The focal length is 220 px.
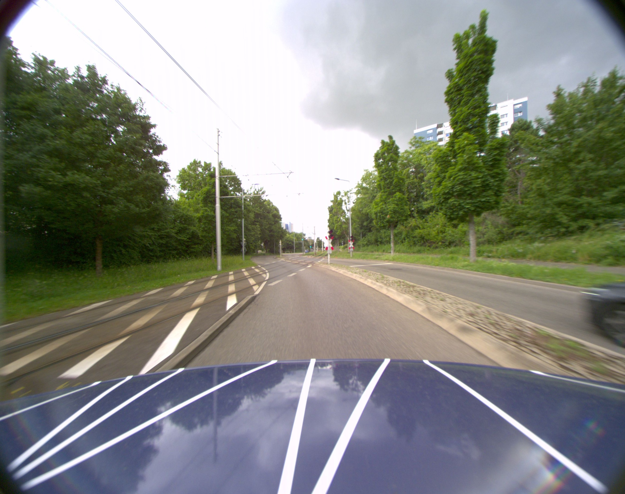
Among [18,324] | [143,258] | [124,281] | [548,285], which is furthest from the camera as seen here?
[143,258]

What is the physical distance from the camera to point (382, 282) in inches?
346

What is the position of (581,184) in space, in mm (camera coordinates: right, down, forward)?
(15443, -3756, 12673)

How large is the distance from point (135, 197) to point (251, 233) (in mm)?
32793

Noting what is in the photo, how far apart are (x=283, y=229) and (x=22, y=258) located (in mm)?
61097

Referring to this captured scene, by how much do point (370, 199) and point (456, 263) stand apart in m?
25.1

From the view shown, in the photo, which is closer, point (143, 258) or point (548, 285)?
point (548, 285)

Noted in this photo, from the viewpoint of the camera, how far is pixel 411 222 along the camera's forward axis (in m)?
25.3

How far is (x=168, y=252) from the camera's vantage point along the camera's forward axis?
2206cm

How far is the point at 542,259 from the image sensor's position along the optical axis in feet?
39.5

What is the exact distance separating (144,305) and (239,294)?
2.91 m

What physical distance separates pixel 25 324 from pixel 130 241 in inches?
546

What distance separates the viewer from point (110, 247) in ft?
51.4

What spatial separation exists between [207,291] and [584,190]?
23.2m

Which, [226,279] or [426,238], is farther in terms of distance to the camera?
[426,238]

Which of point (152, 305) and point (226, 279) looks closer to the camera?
point (152, 305)

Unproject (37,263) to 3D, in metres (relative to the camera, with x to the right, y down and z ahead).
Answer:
(-16.66, 0.86, 13.24)

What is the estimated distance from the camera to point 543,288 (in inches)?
277

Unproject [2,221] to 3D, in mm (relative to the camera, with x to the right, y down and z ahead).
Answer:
(-15494, -1407, 10937)

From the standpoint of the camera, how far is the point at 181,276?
1417 cm

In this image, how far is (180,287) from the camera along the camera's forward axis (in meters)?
10.4

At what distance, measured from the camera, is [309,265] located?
2107 cm

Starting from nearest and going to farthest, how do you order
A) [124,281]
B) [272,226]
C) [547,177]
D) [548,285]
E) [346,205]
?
[548,285]
[124,281]
[547,177]
[346,205]
[272,226]
